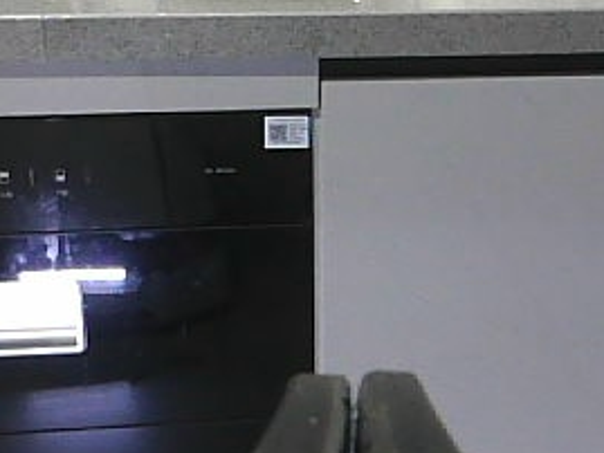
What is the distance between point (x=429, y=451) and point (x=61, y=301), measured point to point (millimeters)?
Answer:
My estimate is 978 millimeters.
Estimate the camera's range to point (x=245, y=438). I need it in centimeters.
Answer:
Point (x=245, y=438) sits about 112.1 centimeters away.
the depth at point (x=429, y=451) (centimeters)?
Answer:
That's 9.9 centimeters.
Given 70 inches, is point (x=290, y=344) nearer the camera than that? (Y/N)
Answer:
Y
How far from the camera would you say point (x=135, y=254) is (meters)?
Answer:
1.034 meters.
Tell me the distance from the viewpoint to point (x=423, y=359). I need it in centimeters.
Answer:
About 109.0 centimeters.
